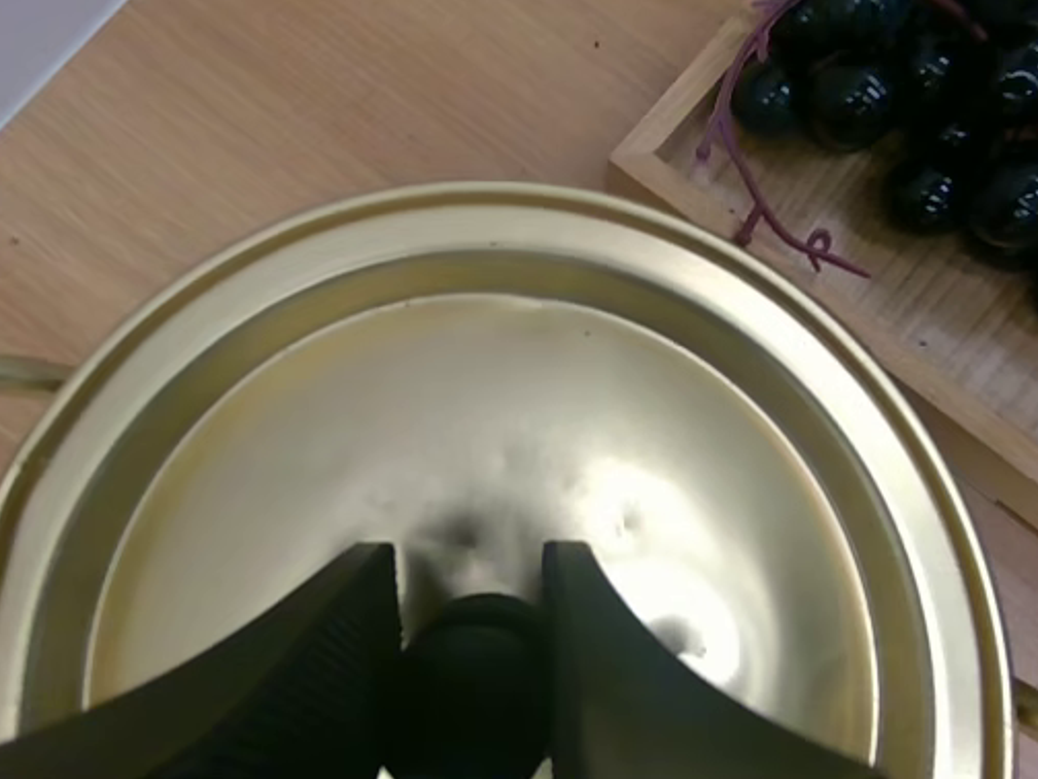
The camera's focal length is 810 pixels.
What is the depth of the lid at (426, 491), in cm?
13.8
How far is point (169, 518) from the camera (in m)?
0.138
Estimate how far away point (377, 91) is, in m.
0.229
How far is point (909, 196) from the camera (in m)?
0.190
